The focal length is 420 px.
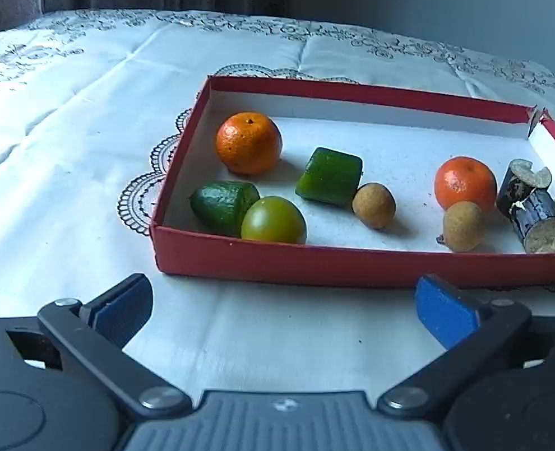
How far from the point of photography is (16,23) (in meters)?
0.626

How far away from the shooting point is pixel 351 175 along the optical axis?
24.1 centimetres

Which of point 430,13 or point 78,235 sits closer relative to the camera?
point 78,235

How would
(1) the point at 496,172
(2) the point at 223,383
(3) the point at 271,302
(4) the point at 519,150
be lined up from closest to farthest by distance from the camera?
(2) the point at 223,383 < (3) the point at 271,302 < (1) the point at 496,172 < (4) the point at 519,150

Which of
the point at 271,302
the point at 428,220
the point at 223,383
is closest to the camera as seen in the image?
the point at 223,383

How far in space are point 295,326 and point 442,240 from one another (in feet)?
0.361

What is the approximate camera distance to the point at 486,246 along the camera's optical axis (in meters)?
0.244

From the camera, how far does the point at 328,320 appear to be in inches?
7.90

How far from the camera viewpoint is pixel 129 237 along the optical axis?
0.757 feet

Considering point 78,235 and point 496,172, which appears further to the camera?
point 496,172

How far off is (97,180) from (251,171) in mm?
106

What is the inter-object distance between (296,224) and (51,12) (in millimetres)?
704

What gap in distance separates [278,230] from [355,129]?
0.166m

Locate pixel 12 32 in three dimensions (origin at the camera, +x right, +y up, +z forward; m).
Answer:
(-0.423, 0.288, 0.509)

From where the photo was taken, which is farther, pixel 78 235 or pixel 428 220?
pixel 428 220

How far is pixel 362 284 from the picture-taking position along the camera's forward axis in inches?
8.34

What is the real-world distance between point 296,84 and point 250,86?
38 mm

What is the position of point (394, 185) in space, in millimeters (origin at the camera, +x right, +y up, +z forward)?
(82, 27, 284)

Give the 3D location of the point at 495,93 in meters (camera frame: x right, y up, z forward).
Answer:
(0.271, 0.158, 0.449)

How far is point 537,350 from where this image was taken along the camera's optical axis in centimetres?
8.5

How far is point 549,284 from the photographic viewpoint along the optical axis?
22.0 centimetres

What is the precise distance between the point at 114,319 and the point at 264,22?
1.866 ft

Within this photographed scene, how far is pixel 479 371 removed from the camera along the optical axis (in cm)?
7.0
